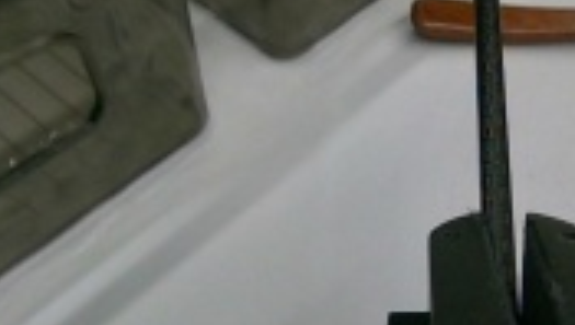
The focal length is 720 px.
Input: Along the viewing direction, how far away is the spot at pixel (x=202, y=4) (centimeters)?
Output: 27.5cm
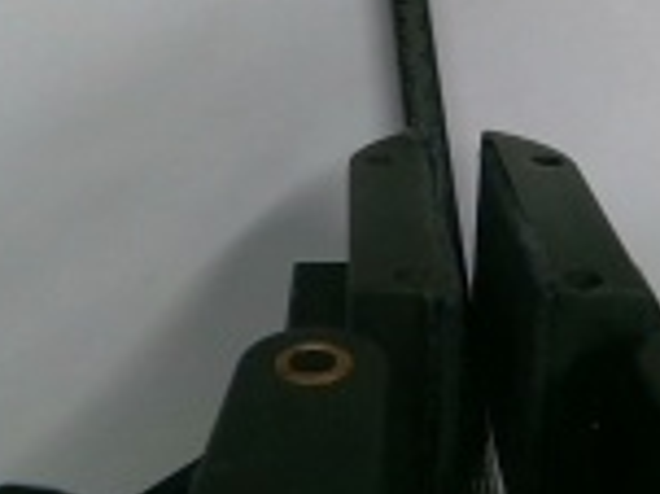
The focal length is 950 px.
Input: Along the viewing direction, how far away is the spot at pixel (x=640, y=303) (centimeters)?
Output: 7.5cm
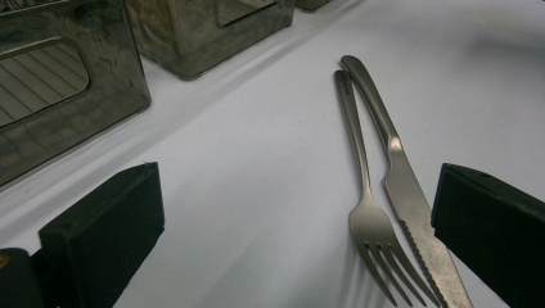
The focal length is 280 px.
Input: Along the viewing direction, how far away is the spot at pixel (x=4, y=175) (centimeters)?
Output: 14.4cm
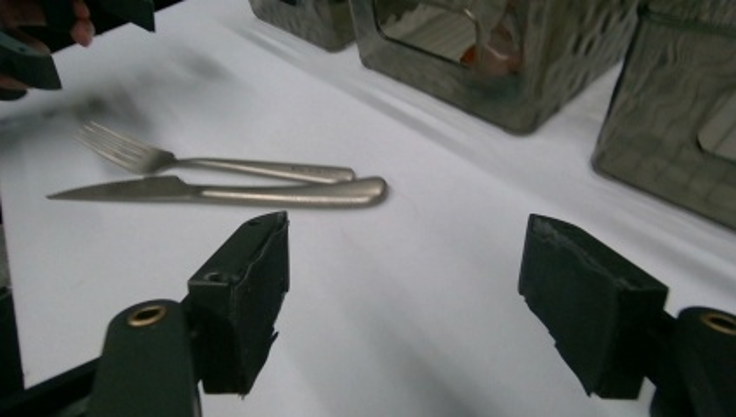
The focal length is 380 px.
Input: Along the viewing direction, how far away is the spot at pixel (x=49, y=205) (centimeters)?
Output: 25.0cm
